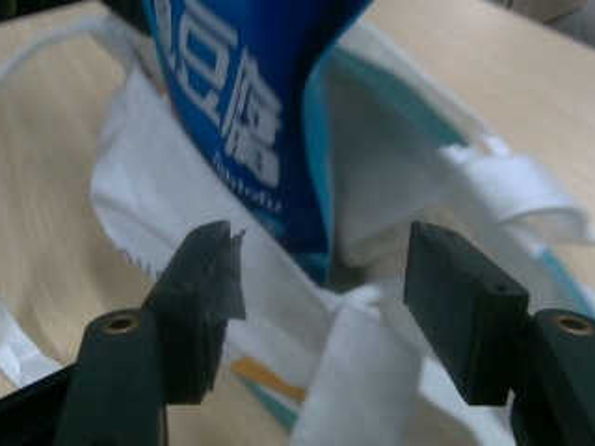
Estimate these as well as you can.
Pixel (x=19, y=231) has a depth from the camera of 271 millimetres.
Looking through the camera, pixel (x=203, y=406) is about 210 millimetres away.
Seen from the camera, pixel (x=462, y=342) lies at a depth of 79 millimetres.
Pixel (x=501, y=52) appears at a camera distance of 420 millimetres.
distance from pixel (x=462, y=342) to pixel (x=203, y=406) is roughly 170 millimetres
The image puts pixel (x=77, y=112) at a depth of 348 millimetres.
